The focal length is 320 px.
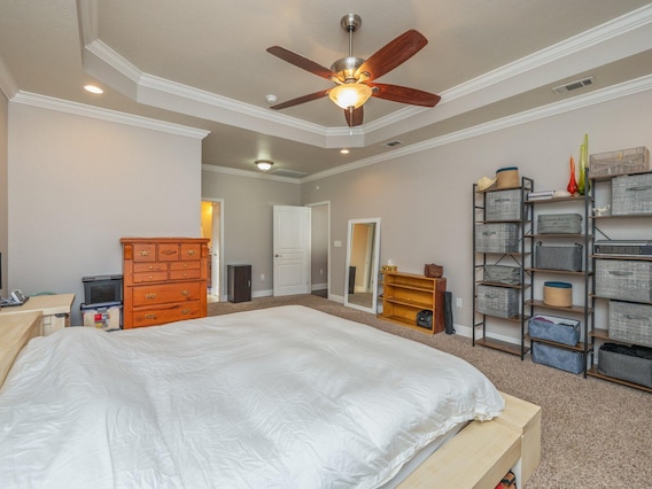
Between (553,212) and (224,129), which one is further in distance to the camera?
(224,129)

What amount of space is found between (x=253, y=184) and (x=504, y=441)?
19.5 ft

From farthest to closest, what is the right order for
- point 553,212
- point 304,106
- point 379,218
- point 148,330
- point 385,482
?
point 379,218, point 304,106, point 553,212, point 148,330, point 385,482

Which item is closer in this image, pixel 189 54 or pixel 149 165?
pixel 189 54

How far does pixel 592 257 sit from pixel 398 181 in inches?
106

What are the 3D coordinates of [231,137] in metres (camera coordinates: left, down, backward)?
(1.25, -1.42, -4.25)

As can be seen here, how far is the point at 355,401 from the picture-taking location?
1165 mm

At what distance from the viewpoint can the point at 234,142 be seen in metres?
4.50

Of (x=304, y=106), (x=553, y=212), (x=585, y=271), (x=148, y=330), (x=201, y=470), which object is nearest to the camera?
(x=201, y=470)

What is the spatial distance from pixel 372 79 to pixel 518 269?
8.24ft

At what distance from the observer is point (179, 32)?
2554mm

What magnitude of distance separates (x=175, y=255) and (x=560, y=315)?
4166 mm

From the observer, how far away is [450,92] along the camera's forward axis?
11.4 ft

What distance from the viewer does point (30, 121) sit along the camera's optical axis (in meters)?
3.15

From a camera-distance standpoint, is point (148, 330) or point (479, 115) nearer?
point (148, 330)

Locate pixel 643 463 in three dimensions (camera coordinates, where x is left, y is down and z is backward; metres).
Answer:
(-1.78, 1.22, -1.78)

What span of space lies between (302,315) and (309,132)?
9.80ft

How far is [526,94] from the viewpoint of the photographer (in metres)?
3.01

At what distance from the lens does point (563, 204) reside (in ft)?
10.6

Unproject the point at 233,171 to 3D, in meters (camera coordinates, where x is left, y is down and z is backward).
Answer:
(1.78, -1.41, -6.21)

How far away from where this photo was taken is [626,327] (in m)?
2.60

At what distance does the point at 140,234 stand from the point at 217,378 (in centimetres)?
299

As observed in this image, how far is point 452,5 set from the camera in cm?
224
